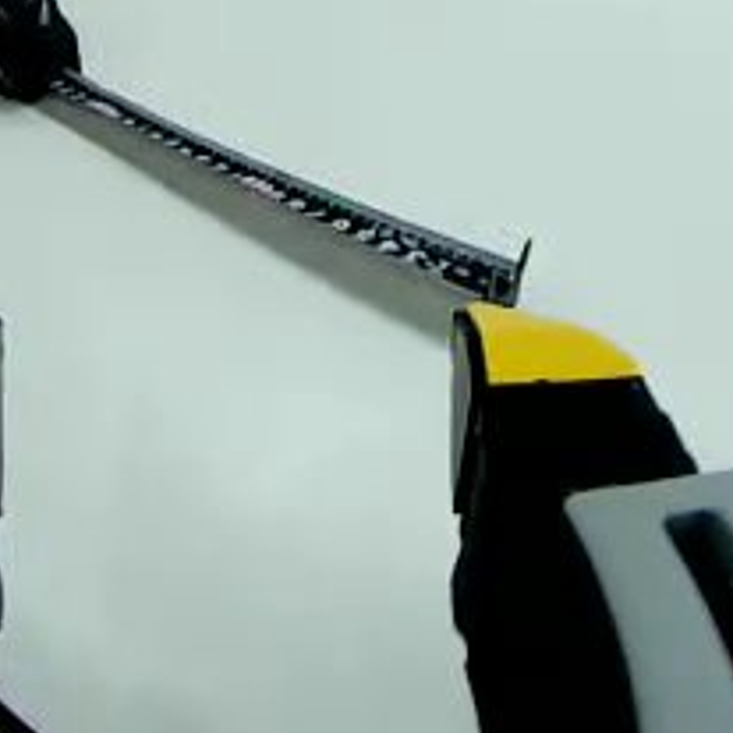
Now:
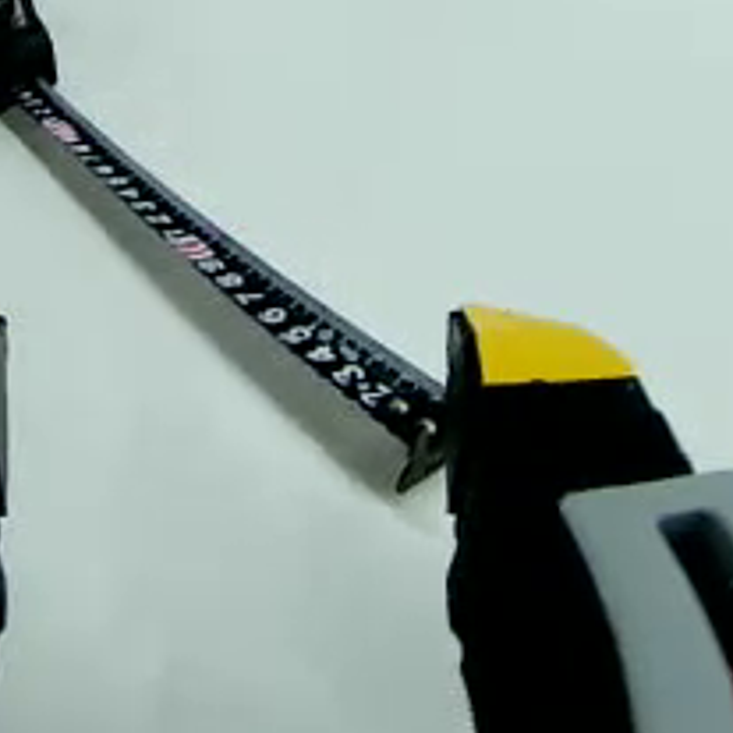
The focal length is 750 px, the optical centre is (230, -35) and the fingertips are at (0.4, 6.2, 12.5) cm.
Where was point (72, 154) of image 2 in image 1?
[121, 131]
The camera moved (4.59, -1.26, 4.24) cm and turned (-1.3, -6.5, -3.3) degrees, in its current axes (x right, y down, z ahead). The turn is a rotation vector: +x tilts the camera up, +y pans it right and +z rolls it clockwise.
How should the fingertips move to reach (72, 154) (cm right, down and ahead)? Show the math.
Same point in image 1: (121, 131)
Lens distortion: small
Corrected for the turn = (121, 131) rotated by (1.3, 6.5, 3.3) degrees = (198, 108)
Disparity in x = 198 − 72 = 126 px
Pixels from centre = 198 − 230 = -32 px
Depth = (focal length × move right − pixels from centre × move ahead) / disparity = (750 × 4.59 − (-32) × 4.24) / 126 = (3442.5 − (-135.68)) / 126 = 3578.18 / 126 = 28.4 cm
Right of the camera ≈ -6.2 cm
Down from the camera ≈ 7.4 cm
Offset = (right, down, depth) − fingertips = (-6.2, 7.4, 28.4) − (0.4, 6.2, 12.5) = (-6.6, 1.2, 15.9) cm
If I closed now, would that point be between the fingertips? no
